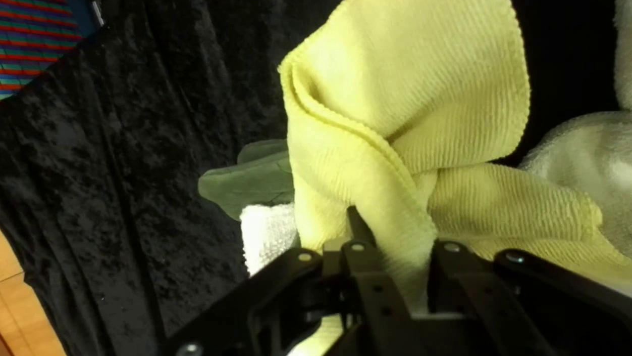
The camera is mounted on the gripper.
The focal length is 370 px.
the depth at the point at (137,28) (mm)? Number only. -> 264
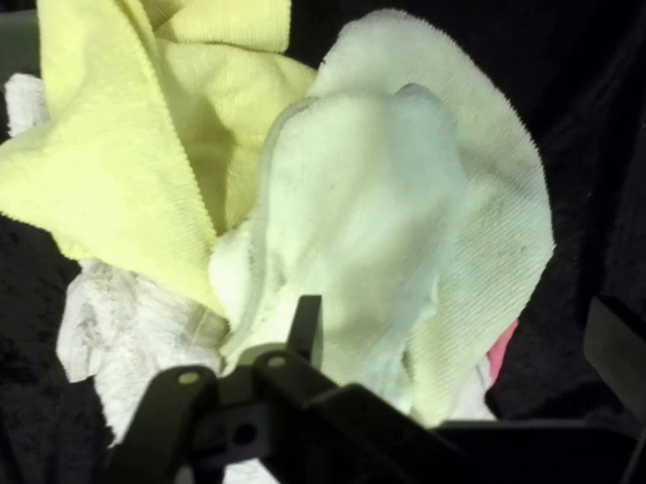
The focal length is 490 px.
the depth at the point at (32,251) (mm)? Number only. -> 350
